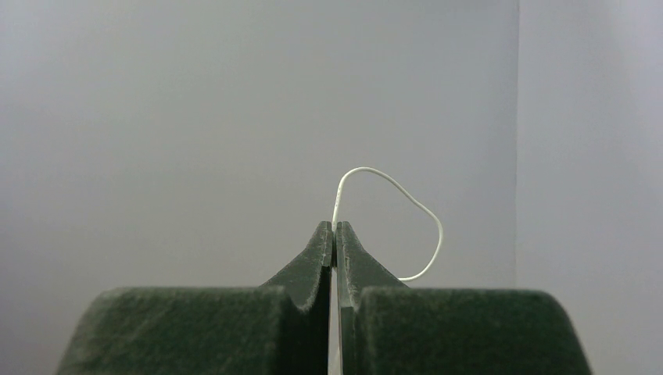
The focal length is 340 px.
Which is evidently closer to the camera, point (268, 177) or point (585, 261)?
point (585, 261)

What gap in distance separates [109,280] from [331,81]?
621mm

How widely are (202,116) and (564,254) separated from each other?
0.671 m

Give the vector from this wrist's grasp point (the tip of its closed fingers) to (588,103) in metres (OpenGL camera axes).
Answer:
(0.352, 0.141, -0.320)

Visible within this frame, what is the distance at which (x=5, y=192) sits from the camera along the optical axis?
0.667 m

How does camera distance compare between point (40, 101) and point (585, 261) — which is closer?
point (585, 261)

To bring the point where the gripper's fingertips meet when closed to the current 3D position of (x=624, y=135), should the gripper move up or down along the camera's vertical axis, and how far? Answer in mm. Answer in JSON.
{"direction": "up", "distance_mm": 87}

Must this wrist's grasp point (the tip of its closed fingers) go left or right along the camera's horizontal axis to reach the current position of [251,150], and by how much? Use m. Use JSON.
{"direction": "left", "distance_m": 0.163}

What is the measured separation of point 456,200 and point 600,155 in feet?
0.842

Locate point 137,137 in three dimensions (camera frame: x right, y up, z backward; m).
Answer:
(-0.381, 0.105, -0.640)

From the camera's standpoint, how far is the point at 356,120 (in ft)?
2.082

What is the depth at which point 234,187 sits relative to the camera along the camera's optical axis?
66.4cm

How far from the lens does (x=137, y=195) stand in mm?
668

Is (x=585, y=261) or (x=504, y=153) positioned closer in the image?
(x=585, y=261)

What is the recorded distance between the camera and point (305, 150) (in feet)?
2.124

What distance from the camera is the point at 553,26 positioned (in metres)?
0.523

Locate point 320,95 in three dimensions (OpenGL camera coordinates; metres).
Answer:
(-0.031, 0.179, -0.624)

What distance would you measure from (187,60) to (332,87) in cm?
26.6

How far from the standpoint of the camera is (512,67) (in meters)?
0.615

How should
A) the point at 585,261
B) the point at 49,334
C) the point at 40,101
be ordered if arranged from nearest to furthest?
1. the point at 585,261
2. the point at 40,101
3. the point at 49,334

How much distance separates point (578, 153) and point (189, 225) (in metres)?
0.690

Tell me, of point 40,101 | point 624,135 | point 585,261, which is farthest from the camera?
point 40,101

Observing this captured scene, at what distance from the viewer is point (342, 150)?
648mm

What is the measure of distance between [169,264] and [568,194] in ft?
2.449

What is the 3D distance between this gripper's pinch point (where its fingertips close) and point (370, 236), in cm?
54.9

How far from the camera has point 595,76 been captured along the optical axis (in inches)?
17.87

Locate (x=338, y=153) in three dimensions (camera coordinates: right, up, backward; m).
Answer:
(0.000, 0.075, -0.649)
